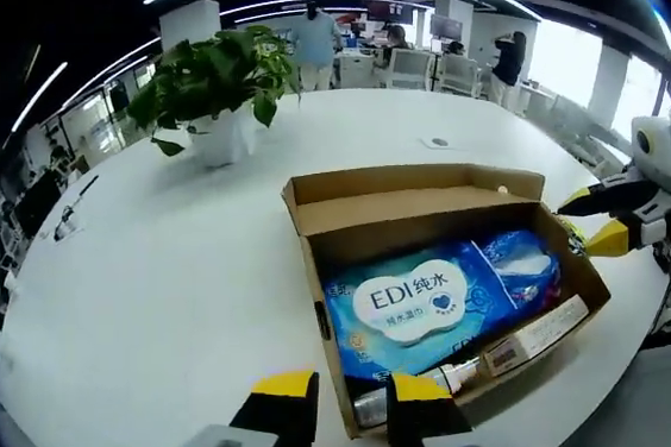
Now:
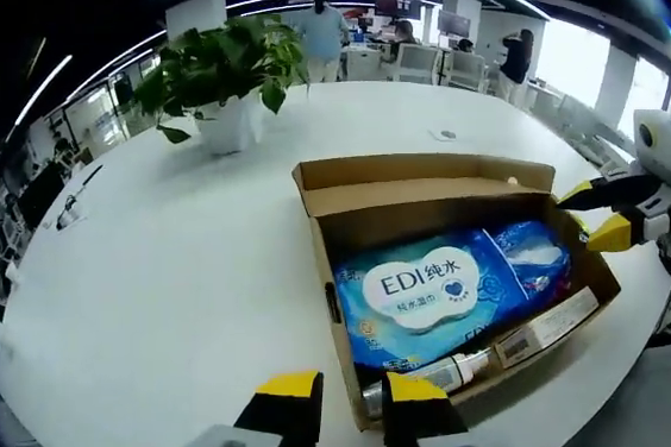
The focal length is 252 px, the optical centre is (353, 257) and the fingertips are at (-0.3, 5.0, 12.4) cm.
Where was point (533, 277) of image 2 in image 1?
[522, 287]
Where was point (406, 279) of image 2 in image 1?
[394, 294]
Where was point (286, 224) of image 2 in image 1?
[278, 235]
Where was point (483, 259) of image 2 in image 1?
[471, 271]
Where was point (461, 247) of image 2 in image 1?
[449, 260]
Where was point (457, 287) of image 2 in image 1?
[445, 300]
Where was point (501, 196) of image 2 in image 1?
[490, 207]
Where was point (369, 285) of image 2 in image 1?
[359, 300]
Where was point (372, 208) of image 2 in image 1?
[361, 226]
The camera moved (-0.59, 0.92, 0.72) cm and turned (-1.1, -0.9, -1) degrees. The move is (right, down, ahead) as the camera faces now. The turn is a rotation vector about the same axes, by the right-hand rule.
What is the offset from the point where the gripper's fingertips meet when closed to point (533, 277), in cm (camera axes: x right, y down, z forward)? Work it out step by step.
Same point in image 1: (522, 287)
Lens distortion: too large to triangulate
Depth by eye: about 20.5 cm
Right of the camera: about 18.2 cm
Down from the camera: about 2.0 cm
Offset = (right, down, depth) - fingertips = (18.2, 2.0, 20.5) - (-0.3, 5.0, 12.4) = (18.5, -3.0, 8.1) cm
Between the fingers? no
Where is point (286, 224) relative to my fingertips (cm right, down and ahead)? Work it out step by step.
Same point in image 1: (278, 235)
Lens distortion: small
With the camera's turn undone = (278, 235) rotated by (1.1, 0.9, 1) degrees = (283, 229)
Shift in y = 229 - 224 = 5 px, too small to triangulate
Depth by eye: about 31.4 cm
Right of the camera: about -8.6 cm
Down from the camera: about -4.3 cm
Offset = (right, down, depth) - fingertips = (-8.6, -4.3, 31.4) - (-0.3, 5.0, 12.4) = (-8.3, -9.3, 19.0) cm
Between the fingers? no
